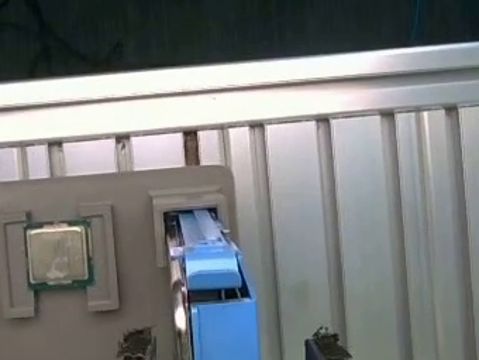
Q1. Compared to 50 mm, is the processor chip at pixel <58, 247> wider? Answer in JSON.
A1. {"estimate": false}

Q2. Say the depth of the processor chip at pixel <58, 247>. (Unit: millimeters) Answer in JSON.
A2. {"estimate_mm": 305}

